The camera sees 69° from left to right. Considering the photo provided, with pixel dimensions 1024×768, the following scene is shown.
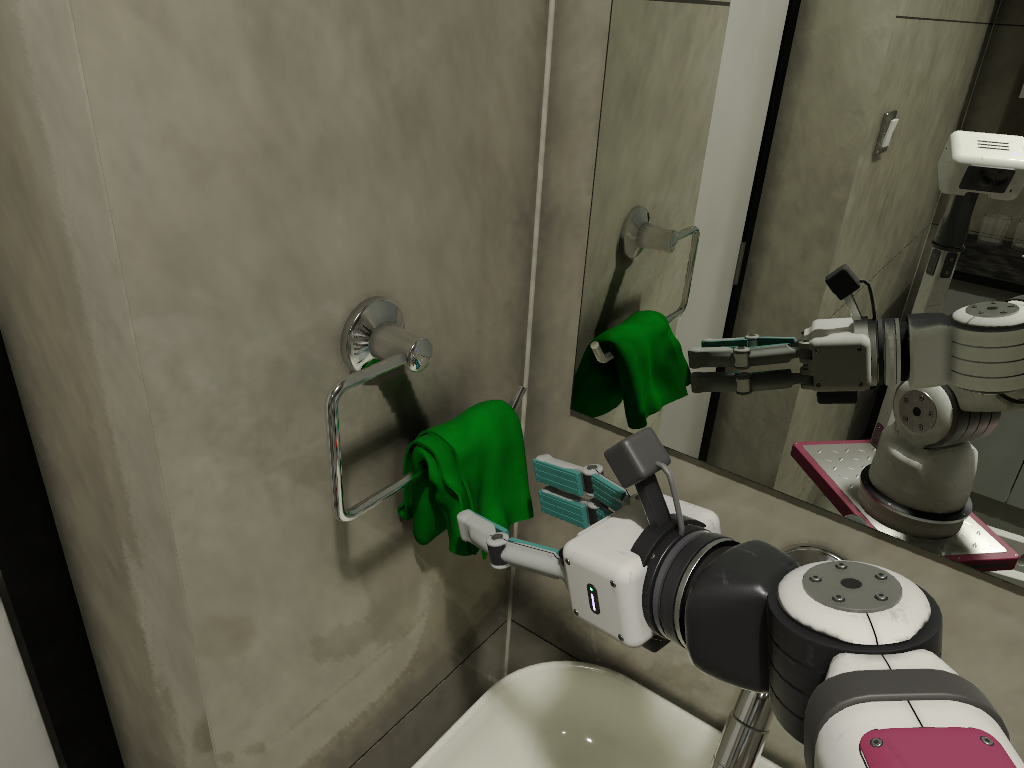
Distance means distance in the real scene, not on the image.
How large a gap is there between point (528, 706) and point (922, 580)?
1.337 ft

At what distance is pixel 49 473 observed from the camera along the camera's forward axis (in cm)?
54.7

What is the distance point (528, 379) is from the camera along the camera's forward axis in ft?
2.369

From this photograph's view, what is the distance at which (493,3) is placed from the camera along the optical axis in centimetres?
52.4

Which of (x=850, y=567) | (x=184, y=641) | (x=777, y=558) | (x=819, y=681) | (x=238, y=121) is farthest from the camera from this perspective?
(x=184, y=641)

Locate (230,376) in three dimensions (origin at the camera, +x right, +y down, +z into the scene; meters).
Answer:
(-0.167, -0.004, 0.444)

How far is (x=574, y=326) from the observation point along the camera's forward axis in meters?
0.667

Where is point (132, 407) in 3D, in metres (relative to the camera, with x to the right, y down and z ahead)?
(-0.212, 0.013, 0.417)

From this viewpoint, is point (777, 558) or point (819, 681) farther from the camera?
point (777, 558)

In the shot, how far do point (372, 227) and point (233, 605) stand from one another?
272mm

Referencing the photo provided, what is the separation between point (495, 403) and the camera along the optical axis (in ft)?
2.005

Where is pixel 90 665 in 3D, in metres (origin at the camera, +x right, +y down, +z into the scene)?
(-0.364, 0.243, 0.645)

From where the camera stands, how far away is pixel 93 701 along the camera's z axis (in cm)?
65.9

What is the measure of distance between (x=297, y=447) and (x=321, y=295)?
0.347 ft

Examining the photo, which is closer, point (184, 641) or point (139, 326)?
point (139, 326)

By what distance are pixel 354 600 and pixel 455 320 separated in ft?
0.802

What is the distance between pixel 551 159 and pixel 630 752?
0.586 meters

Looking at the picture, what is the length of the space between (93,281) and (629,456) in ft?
0.975

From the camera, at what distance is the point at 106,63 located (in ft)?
1.102

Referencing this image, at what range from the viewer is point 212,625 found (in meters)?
0.496

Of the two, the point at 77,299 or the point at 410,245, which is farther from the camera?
the point at 410,245

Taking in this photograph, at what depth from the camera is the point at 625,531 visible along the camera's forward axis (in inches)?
16.77

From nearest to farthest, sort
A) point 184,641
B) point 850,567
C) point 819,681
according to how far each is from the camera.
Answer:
1. point 819,681
2. point 850,567
3. point 184,641
